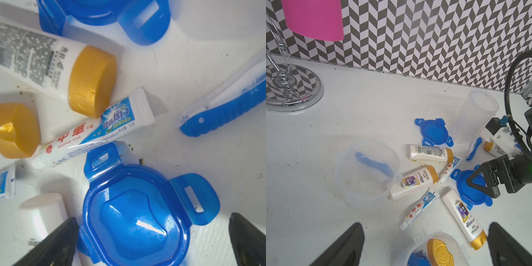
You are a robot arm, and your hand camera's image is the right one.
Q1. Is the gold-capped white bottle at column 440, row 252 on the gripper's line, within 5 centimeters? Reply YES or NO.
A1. NO.

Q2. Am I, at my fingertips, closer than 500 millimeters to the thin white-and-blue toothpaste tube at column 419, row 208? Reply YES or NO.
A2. YES.

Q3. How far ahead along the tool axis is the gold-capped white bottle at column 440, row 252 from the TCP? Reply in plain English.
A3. The fingertips would come level with the gold-capped white bottle at column 440, row 252 after a forward move of 4.8 centimeters.

